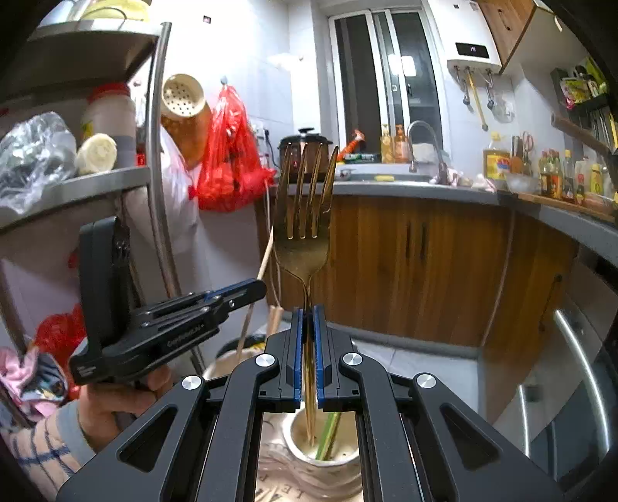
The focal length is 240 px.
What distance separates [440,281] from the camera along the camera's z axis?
88.2 centimetres

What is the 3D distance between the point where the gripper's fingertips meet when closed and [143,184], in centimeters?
46.5

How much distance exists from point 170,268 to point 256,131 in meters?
0.938

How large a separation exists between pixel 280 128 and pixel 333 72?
716 mm

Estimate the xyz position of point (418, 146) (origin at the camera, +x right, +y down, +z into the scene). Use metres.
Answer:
(0.680, -0.680, 1.265)

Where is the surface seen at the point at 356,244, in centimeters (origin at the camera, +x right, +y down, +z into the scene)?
(20.5, -4.7, 102.3)

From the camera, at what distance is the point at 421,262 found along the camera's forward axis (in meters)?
0.905

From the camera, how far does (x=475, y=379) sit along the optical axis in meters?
0.788

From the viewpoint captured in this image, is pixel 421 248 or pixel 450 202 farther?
pixel 421 248

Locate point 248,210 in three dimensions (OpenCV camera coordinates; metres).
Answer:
(-0.318, -0.235, 1.197)

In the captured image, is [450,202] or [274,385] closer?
[274,385]

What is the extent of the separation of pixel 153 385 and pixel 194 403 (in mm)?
123

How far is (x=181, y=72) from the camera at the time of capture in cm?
61.6

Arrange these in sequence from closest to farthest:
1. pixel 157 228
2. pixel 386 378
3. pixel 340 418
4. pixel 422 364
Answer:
1. pixel 386 378
2. pixel 340 418
3. pixel 157 228
4. pixel 422 364

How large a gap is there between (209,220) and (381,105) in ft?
4.436

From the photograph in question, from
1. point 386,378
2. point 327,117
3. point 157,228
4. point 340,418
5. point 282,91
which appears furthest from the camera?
point 327,117

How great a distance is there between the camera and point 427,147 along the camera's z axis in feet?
4.042

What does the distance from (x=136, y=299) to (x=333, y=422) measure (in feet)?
2.655

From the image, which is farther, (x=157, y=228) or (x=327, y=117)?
(x=327, y=117)

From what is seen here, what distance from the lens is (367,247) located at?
1.003 meters

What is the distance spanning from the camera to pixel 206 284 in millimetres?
1011

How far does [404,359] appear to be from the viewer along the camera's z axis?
102.4 cm

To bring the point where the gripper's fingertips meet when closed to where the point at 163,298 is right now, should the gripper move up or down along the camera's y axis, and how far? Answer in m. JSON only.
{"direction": "down", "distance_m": 0.132}

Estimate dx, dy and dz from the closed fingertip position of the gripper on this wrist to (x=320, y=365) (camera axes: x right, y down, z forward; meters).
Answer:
(0.003, 0.004, -0.049)

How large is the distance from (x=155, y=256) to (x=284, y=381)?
88.0 centimetres

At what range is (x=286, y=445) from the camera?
162 mm

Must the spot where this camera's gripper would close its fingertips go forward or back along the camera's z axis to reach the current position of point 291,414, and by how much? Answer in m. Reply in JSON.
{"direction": "forward", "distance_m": 0.059}
